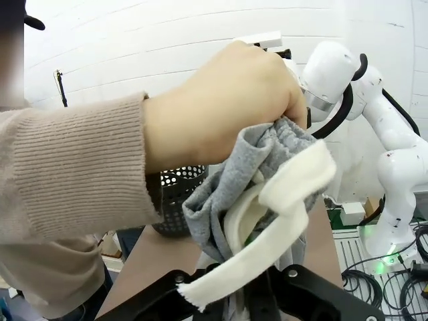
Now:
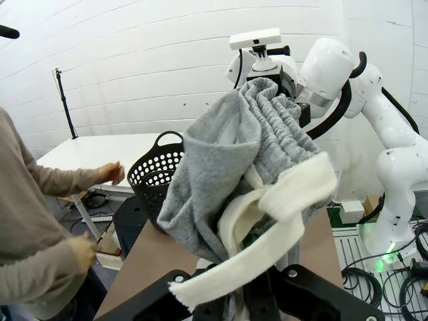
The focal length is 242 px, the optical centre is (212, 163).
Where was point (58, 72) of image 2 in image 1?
[59, 74]
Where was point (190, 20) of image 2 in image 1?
[191, 22]
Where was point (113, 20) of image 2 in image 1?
[114, 22]
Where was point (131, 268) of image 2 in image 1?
[131, 269]
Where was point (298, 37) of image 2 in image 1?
[299, 39]
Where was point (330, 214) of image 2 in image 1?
[331, 216]
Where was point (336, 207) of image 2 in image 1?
[336, 209]
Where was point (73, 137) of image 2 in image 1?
hidden
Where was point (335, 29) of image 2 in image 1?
[335, 31]
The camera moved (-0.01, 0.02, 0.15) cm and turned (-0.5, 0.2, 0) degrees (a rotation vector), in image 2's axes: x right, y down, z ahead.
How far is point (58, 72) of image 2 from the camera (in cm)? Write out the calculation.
Same point in image 1: (59, 74)
Lens distortion: too large to triangulate
Estimated depth ≈ 143.5 cm
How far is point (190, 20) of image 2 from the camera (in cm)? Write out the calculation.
Same point in image 1: (191, 22)
Lens distortion: too large to triangulate
Estimated depth ≈ 139.3 cm
